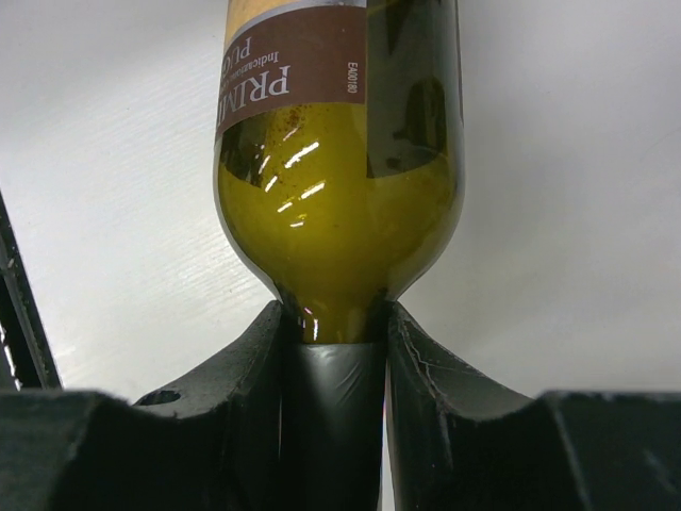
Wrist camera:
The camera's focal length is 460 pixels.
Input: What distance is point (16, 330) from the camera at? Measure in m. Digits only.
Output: 0.266
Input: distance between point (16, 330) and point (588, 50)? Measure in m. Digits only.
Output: 0.349
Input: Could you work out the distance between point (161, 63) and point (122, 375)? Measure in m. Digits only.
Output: 0.181
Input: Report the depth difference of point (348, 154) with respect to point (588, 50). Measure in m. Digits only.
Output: -0.124
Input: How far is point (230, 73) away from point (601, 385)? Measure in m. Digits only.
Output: 0.206
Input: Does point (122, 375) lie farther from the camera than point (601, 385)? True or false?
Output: True.
